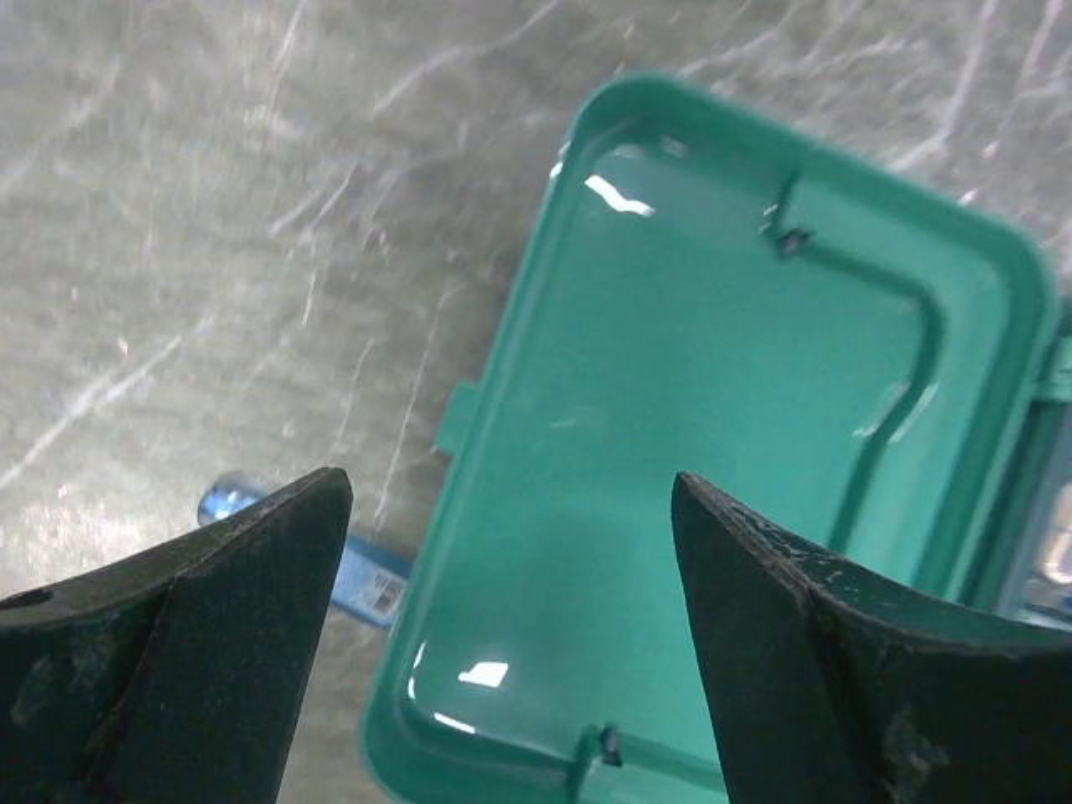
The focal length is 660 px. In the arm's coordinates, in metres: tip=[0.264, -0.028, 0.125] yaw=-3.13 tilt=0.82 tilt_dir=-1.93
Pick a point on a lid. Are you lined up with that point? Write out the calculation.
Lid: at (749, 310)
Going straight down, the gripper lands at: (482, 452)
Offset right in the picture ≈ 0.083 m
Offset up in the picture ≈ 0.041 m
Picture right, in the arm's axes = (cos(yaw), sin(yaw)) = (cos(-3.13), sin(-3.13)) = (-1.000, -0.012)
Picture up, in the arm's axes = (-sin(yaw), cos(yaw)) = (0.012, -1.000)
Move = offset right × picture right + offset up × picture up = 0.083 × (-1.000, -0.012) + 0.041 × (0.012, -1.000) = (-0.083, -0.042) m
Goal = tip + move = (0.264, -0.028) + (-0.083, -0.042) = (0.181, -0.070) m
Length of the move = √((-0.083)² + (-0.042)²) = 0.093 m
Lined up (within 0.02 m)? 0.093 ≥ 0.02, so no
